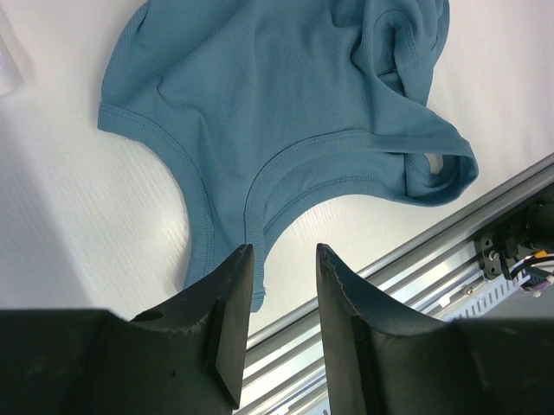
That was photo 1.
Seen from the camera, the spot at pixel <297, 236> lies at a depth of 32.6 cm.
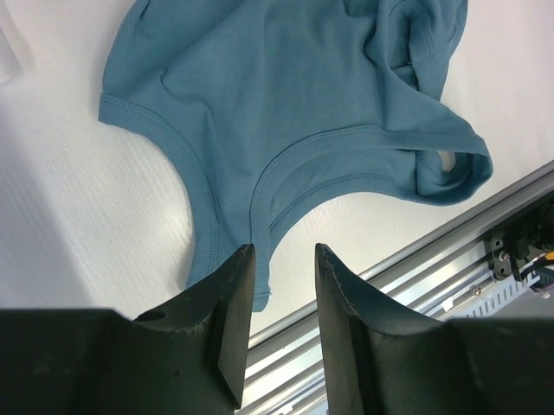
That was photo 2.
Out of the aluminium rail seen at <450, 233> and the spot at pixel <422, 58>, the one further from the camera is the aluminium rail seen at <450, 233>.
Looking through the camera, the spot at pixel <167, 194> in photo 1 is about 27.5 cm away.
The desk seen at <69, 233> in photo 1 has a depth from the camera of 25.4 cm.
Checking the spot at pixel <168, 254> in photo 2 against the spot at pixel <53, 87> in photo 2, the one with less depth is the spot at pixel <53, 87> in photo 2.
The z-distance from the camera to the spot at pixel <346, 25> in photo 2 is 25.1 cm.
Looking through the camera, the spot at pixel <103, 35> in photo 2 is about 22.7 cm away.
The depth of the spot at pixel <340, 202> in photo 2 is 32.3 cm.
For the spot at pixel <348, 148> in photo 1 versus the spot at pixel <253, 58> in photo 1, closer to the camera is the spot at pixel <253, 58> in photo 1.
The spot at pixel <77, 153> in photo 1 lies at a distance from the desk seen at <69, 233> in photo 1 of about 6.1 cm.
